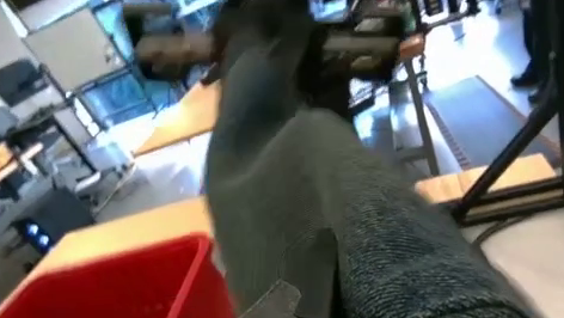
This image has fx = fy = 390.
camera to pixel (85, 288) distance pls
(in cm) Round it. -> 67 centimeters
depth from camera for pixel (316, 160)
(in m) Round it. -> 0.14 meters
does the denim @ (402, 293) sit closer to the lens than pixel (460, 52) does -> yes
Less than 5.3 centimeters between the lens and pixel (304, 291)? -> no
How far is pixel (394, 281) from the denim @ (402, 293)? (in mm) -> 4 millimeters
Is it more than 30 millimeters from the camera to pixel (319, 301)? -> yes
